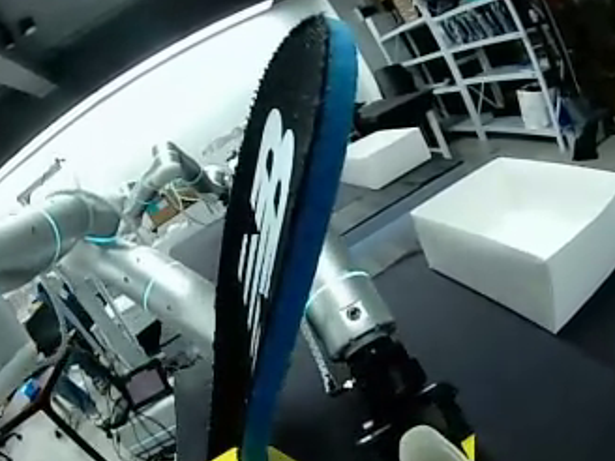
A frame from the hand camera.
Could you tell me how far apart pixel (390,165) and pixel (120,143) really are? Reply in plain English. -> The actual distance between pixel (390,165) and pixel (120,143) is close to 3.682 metres.
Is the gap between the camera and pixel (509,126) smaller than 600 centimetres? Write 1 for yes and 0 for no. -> 1
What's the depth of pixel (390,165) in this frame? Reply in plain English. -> From where the picture was taken, pixel (390,165) is about 1.556 metres away.
